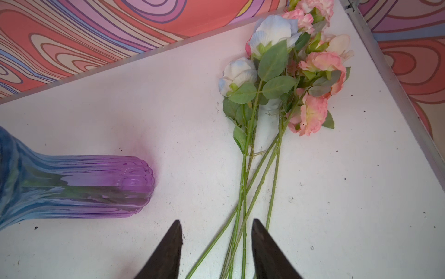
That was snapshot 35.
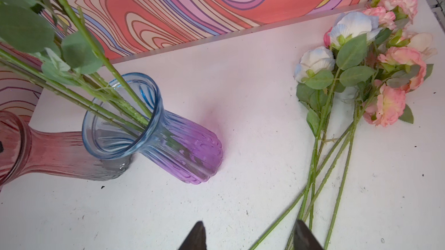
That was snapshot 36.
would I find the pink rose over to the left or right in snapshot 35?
right
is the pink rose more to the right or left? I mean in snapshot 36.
right
